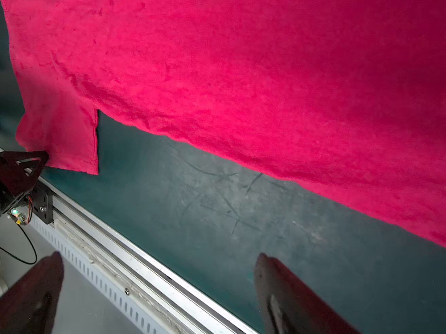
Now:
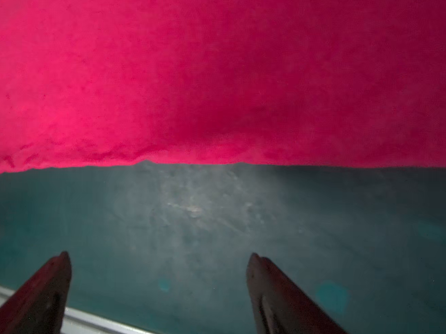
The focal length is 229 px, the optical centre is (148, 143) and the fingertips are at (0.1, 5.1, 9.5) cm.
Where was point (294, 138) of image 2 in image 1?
out of view
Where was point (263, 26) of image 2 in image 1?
out of view
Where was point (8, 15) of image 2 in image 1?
[204, 1]
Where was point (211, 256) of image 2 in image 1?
[314, 277]
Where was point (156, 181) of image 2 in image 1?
[290, 199]
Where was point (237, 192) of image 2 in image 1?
[373, 244]
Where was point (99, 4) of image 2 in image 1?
[315, 33]
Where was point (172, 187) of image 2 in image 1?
[305, 211]
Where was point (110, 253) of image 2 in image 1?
[208, 231]
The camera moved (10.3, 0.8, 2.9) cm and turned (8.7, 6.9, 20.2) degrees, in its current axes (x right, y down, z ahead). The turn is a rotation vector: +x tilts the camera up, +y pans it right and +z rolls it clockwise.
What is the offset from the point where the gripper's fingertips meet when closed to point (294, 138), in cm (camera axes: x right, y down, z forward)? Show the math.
Same point in image 1: out of view, so can't triangulate
Depth: about 12.5 cm
Right of the camera = (x - centre x) * depth / focal length = (294 - 148) * 12.5 / 229 = 8.0 cm
Down from the camera = (y - centre y) * depth / focal length = (138 - 143) * 12.5 / 229 = -0.3 cm
From the fingertips = (right, down, depth) - fingertips = (8.0, -0.3, 12.5) - (0.1, 5.1, 9.5) = (7.9, -5.4, 3.0) cm
Is that point where the fingertips would close? no
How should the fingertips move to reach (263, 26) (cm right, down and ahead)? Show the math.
Same point in image 1: out of view, so can't triangulate
Depth: about 12.1 cm
Right of the camera: about 6.1 cm
Down from the camera: about -5.8 cm
From the fingertips = (right, down, depth) - fingertips = (6.1, -5.8, 12.1) - (0.1, 5.1, 9.5) = (6.0, -10.9, 2.6) cm
Is that point where the fingertips would close? no
